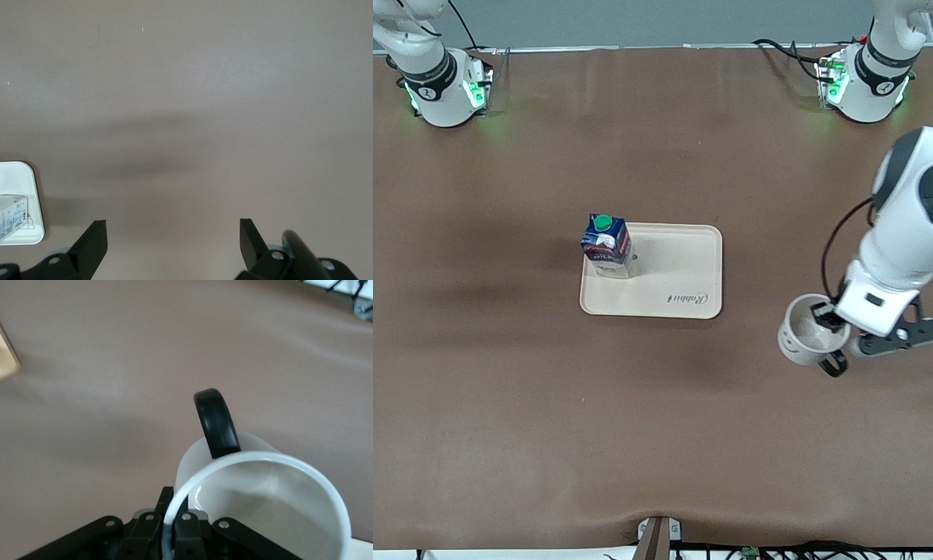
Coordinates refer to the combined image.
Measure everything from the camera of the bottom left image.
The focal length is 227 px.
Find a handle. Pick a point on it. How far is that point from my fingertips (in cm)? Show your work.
Where the fingertips would meet: pixel (174, 507), depth ≈ 16.4 cm
Handle: pixel (217, 423), depth ≈ 12.0 cm
Ahead = object depth - fingertip depth = 12.0 - 16.4 = -4.4 cm
Right of the fingertips ≈ 2.6 cm
Down from the fingertips ≈ -6.2 cm
Straight-line distance = √(ahead² + right² + down²) = √((-4.4)² + 2.6² + (-6.2)²) = 8.0 cm
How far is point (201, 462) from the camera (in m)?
0.131
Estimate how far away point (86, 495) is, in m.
0.419
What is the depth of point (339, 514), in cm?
12.2
